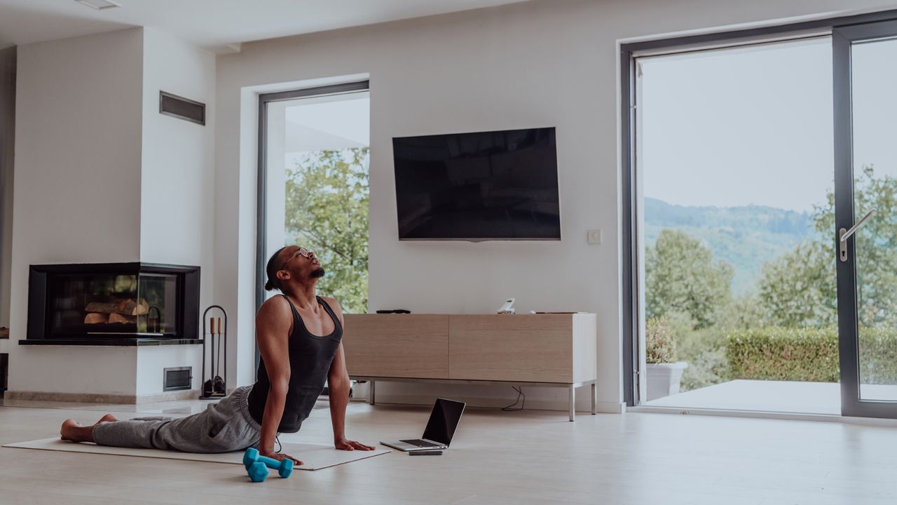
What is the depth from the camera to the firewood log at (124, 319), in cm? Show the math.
Edge pixels: (108, 317), (136, 321)
Actual span across the line of sight ~ 20.3 cm
Span in the image = sqrt((136 - 108)**2 + (321 - 317)**2) = 28 px
Focal length ~ 870 px
Depth = focal length * actual span / span in the image = 870 * 20.3 / 28 = 630.8 cm
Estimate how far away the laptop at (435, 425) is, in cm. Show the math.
Edge pixels: (402, 451), (464, 403)
Actual span across the line of sight ~ 34.8 cm
Span in the image = sqrt((464 - 402)**2 + (451 - 403)**2) = 78 px
Depth = focal length * actual span / span in the image = 870 * 34.8 / 78 = 388.2 cm
